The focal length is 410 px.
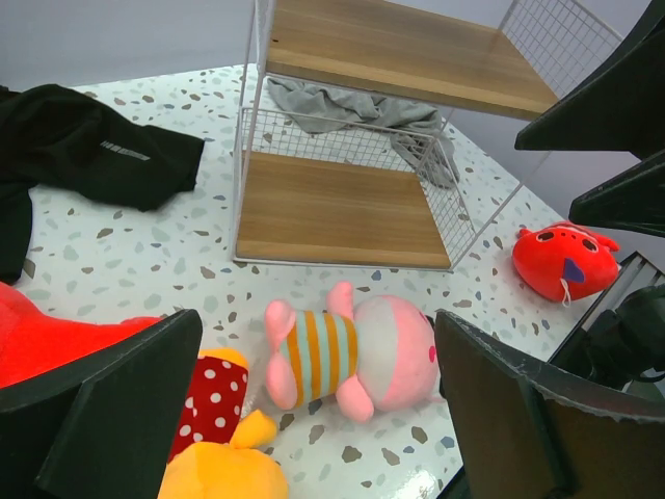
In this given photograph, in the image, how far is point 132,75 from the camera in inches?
25.44

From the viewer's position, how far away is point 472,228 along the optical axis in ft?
2.127

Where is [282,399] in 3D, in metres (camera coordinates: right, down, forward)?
(-0.048, 0.124, 0.341)

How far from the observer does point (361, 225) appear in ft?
1.838

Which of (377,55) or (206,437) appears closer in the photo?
(206,437)

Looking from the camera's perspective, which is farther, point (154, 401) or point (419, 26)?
point (419, 26)

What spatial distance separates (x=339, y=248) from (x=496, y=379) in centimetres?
43.3

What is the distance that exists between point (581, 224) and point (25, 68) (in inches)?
27.35

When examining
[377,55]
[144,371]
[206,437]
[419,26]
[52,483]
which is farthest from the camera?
[419,26]

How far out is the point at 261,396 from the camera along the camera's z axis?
1.296 feet

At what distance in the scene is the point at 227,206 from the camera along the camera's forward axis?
1.736 ft

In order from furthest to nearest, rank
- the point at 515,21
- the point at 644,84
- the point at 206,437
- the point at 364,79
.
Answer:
the point at 515,21 → the point at 364,79 → the point at 206,437 → the point at 644,84

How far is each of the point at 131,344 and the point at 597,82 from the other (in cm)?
28.6

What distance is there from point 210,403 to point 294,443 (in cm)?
10.6

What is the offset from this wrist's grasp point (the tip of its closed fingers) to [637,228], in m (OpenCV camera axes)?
(0.152, -0.036, 0.045)

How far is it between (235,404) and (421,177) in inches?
19.36

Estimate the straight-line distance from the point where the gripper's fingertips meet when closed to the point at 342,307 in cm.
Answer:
26.3

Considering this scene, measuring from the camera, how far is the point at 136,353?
0.100 meters

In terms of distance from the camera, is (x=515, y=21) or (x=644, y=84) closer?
(x=644, y=84)

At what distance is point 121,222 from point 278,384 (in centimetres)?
28.1

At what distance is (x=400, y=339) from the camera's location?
37.6 centimetres

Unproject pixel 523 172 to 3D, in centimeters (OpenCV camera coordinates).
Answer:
(37.0, -16.2, 81.1)

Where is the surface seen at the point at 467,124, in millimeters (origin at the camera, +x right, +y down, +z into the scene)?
(274, -275, 864)

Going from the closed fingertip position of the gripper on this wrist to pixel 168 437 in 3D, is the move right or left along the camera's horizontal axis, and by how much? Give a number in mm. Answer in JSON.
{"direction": "left", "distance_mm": 42}

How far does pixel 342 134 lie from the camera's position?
2.278 feet

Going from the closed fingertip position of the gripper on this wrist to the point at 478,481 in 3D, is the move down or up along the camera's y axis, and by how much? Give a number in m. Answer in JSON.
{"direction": "down", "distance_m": 0.035}

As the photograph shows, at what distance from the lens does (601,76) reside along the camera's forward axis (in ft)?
0.802
